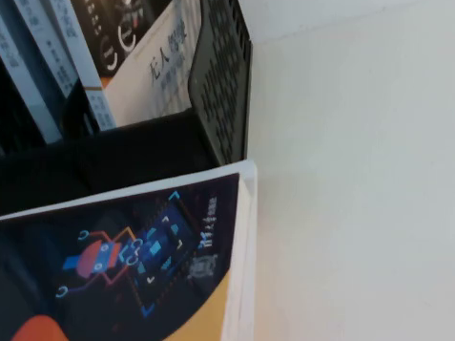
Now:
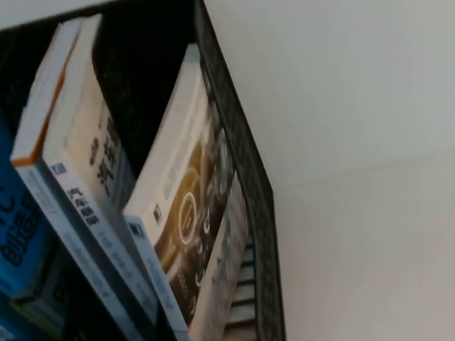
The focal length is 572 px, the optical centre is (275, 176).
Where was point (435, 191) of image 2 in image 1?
[438, 28]
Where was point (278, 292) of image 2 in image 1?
[238, 111]
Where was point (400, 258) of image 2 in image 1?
[391, 86]
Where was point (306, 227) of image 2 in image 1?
[285, 72]
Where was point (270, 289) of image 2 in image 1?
[224, 90]
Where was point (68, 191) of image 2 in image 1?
out of view
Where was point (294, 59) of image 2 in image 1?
out of view
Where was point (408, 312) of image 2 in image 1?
[396, 130]
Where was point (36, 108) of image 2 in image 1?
out of view
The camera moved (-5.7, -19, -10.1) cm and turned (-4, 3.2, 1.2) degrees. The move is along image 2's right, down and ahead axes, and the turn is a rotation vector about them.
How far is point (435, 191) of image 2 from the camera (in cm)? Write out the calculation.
In image 1: (438, 28)
Lens distortion: small
Without the rotation = (438, 28) rotated by (4, -3.2, -1.2) degrees = (403, -16)
Parallax in y = -16 − 191 = -207 px
Pixels from centre = -16 − 176 = -192 px
Depth = (focal length × move down − pixels from centre × move ahead) / parallax = (572 × (-19) − (-192) × (-10.1)) / (-207) = (-10868 − 1939.2) / (-207) = -12807.2 / (-207) = 61.9 cm
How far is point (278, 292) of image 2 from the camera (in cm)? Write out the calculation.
In image 1: (238, 111)
Lens distortion: small
Without the rotation = (238, 111) rotated by (4, -3.2, -1.2) degrees = (203, 71)
Parallax in y = 71 − 292 = -221 px
Pixels from centre = 71 − 176 = -105 px
Depth = (focal length × move down − pixels from centre × move ahead) / parallax = (572 × (-19) − (-105) × (-10.1)) / (-221) = (-10868 − 1060.5) / (-221) = -11928.5 / (-221) = 54.0 cm
